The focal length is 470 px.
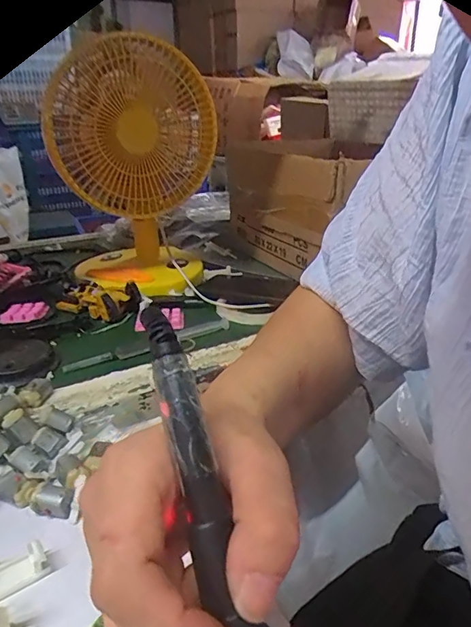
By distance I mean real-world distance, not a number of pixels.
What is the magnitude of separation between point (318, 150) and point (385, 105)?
0.26m

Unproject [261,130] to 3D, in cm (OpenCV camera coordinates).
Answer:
(10.0, -71.9, 185.8)

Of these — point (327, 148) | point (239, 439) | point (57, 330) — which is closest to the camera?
point (239, 439)

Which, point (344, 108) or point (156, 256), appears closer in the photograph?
point (156, 256)

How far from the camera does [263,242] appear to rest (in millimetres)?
763

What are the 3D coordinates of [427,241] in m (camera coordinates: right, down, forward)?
(0.103, -0.039, 0.254)

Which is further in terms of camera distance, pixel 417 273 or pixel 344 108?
pixel 344 108

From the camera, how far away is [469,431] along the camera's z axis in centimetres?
22.7

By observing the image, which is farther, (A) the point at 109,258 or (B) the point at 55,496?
(A) the point at 109,258

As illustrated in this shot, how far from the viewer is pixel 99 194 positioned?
58.8cm

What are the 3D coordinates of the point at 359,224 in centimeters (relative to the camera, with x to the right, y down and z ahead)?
(8.6, -6.2, 32.7)

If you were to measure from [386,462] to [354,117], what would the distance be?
855 millimetres

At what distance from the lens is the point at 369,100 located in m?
1.12

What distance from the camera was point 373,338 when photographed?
12.63 inches

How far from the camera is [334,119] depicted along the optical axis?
1230mm

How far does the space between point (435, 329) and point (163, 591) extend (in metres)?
0.18

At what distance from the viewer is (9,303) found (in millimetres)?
609

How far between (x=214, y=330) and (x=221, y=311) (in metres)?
0.05

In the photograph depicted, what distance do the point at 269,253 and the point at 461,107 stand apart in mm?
532

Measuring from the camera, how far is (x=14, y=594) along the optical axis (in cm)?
27.6

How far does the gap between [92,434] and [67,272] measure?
0.41 metres

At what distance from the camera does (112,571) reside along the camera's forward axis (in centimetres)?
13.7

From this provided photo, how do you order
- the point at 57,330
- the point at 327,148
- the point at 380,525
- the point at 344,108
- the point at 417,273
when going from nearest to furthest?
the point at 417,273
the point at 57,330
the point at 380,525
the point at 344,108
the point at 327,148
